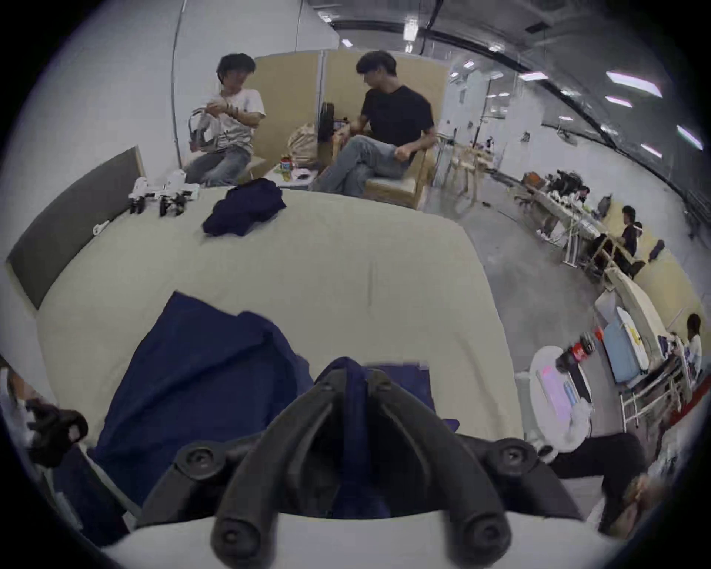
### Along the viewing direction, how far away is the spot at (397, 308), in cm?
44.4 centimeters

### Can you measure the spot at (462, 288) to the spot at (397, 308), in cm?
21.0 centimeters

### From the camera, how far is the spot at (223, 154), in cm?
103.7 centimeters

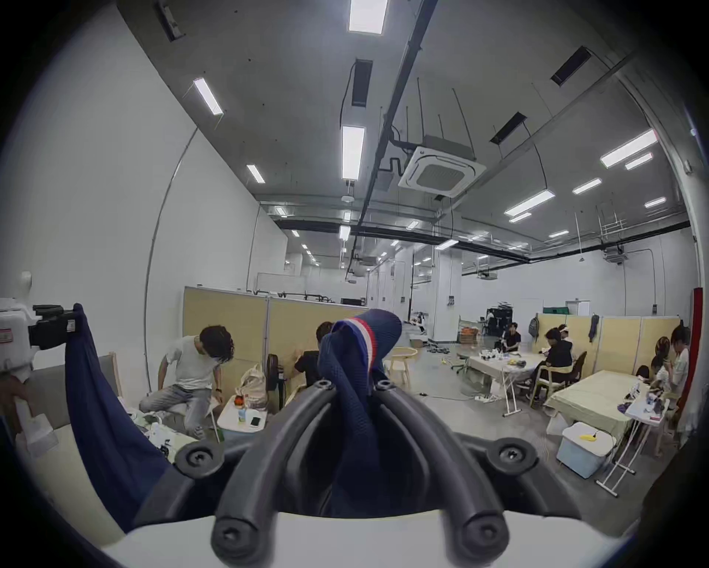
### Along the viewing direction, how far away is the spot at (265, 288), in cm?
391.0 centimeters

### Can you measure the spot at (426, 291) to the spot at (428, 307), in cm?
59.5 centimeters

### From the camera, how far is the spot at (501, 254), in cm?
687.9 centimeters

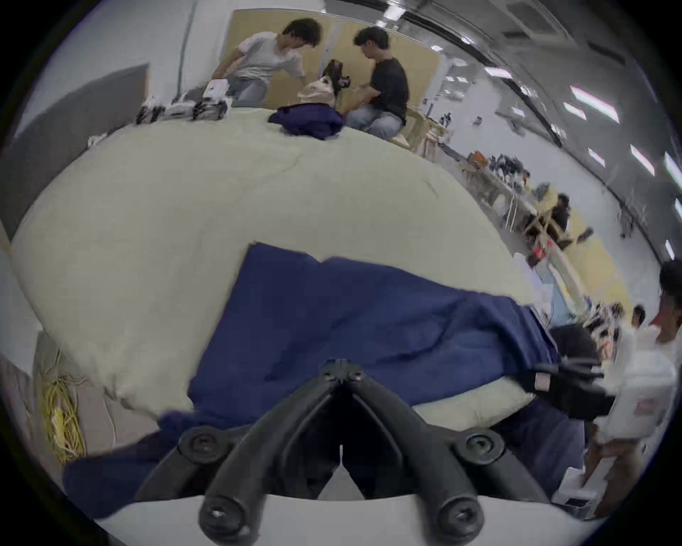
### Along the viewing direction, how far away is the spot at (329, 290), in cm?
22.5 centimeters

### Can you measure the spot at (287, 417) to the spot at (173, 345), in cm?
15.7 centimeters

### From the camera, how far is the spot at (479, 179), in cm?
333.3 centimeters

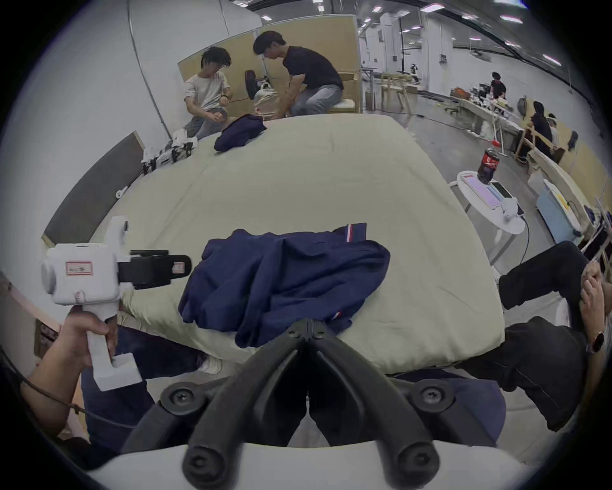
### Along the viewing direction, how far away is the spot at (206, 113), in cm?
111.5 centimeters

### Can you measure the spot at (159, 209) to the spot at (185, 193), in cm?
13.3 centimeters

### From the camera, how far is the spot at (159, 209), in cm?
54.7 centimeters

